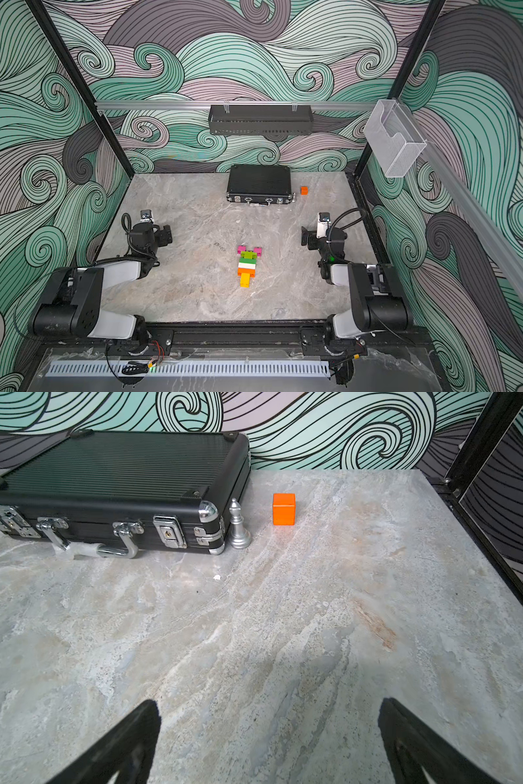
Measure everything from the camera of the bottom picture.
[request] Depth to the flat black ribbed case at [115, 470], please. Use centimetres. Tell me briefly.
[reply] It's 28.5 centimeters away.
[request] Give me the depth of the point at [41, 520]. Use centimetres. Tell me briefly.
[reply] 26.1 centimeters.
[request] 32 centimeters: is the point at [142, 535] farther than that from the camera? Yes or no?
[reply] No.
[request] between the small plain orange cube at [284, 509] and the point at [299, 497] which is further from camera
Tell me briefly.
[reply] The point at [299, 497] is further away.
[request] Tell me which of the point at [211, 620] and the point at [253, 465] is more distant from the lens. Tell me briefly.
[reply] the point at [253, 465]
[request] In three-dimensional space, how far apart are the flat black ribbed case at [115, 470] and the small plain orange cube at [284, 509]? Use centimetres. Tell me briefly.
[reply] Looks like 22.2 centimeters.
